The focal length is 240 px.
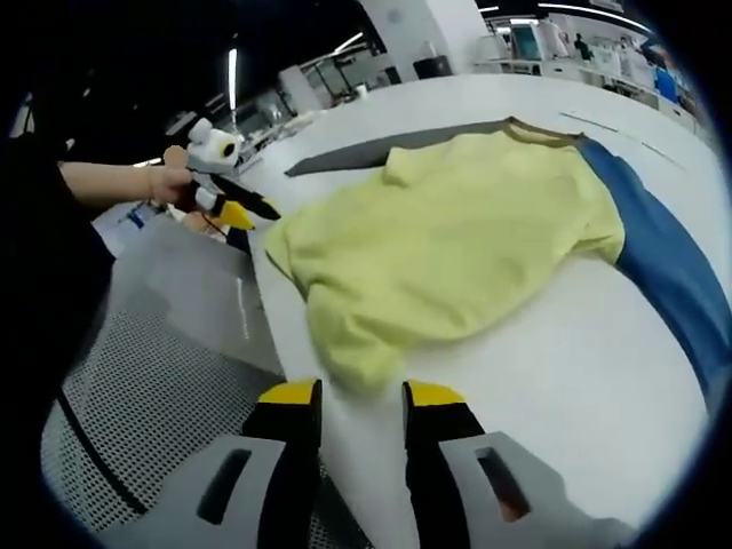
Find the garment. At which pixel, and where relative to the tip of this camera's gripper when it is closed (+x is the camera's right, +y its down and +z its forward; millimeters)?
(458, 246), offset (57, -76, 34)

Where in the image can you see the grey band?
(355, 156)

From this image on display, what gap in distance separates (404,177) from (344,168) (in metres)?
0.161

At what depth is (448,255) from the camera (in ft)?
0.526

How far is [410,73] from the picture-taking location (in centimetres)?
231.4

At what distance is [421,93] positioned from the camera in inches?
26.87

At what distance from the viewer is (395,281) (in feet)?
0.513

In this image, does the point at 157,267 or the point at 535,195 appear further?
the point at 157,267

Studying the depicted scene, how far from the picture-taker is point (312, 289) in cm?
16.3

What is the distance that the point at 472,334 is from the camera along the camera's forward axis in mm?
123

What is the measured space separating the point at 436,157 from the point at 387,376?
26.1cm

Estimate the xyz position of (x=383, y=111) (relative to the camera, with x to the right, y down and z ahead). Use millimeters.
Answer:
(70, -506, 623)

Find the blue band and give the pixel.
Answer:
[669, 269]

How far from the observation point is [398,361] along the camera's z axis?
13.1 cm

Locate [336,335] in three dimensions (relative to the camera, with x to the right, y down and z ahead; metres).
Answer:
(-0.013, 0.032, 0.126)

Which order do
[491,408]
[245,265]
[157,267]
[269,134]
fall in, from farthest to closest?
1. [269,134]
2. [245,265]
3. [157,267]
4. [491,408]

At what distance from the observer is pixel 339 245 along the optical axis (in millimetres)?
201

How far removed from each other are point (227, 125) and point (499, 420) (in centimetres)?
643.3

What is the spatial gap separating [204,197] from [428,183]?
0.273 m

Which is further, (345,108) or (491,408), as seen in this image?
(345,108)
